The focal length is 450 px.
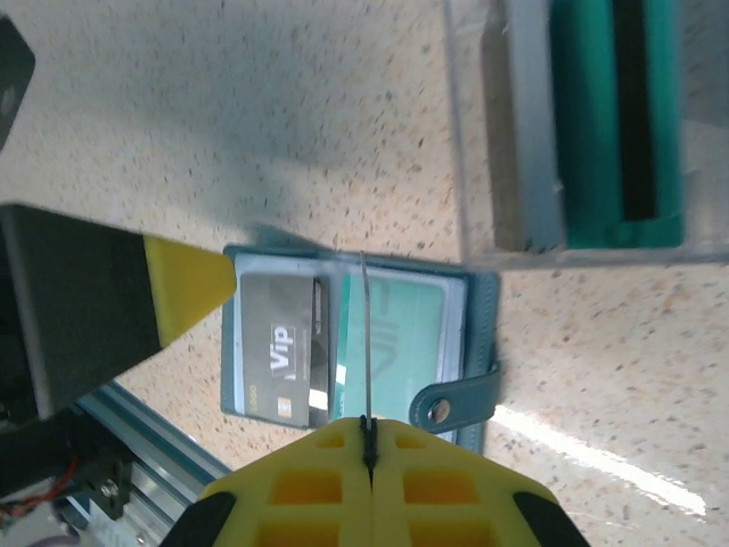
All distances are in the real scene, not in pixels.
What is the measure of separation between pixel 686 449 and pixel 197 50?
33.4 cm

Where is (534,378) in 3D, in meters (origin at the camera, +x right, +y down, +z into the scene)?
(0.074, 0.044, 0.194)

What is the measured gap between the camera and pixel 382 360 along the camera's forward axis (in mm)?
222

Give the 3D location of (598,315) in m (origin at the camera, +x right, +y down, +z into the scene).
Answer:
(0.093, 0.015, 0.178)

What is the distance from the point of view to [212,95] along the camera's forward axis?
0.282m

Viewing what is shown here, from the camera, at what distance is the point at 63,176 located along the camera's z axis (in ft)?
1.288

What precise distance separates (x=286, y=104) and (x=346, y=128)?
4.5 cm

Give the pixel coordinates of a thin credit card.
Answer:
(365,331)

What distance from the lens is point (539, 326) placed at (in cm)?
19.1

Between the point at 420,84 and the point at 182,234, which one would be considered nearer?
the point at 420,84

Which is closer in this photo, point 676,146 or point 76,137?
point 676,146

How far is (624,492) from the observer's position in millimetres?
180

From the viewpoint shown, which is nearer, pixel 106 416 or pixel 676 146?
pixel 676 146

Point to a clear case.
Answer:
(592, 127)

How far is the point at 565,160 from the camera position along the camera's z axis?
146 millimetres

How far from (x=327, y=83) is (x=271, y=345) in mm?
146

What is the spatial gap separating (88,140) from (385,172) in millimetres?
285

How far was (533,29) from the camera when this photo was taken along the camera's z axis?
0.130 meters

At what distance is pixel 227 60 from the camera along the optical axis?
27.2 centimetres
